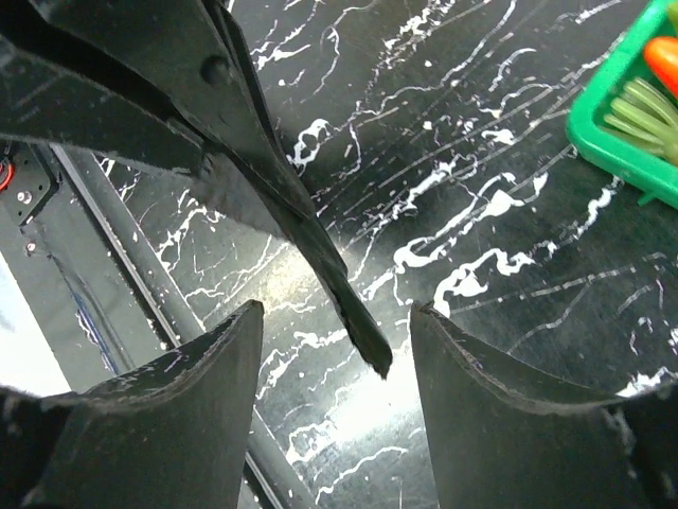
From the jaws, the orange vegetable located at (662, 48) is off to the right as seen in the photo.
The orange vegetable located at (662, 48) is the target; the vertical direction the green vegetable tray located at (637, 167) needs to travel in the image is up.
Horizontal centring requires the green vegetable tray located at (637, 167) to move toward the left.
